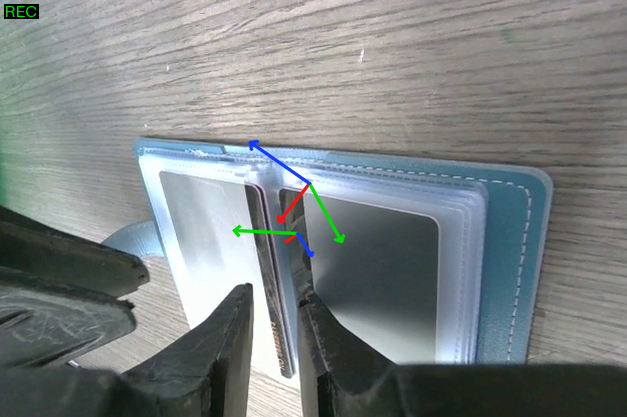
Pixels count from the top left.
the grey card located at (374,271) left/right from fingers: right 3 cm
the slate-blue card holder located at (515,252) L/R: right
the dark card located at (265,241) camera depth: 15 cm
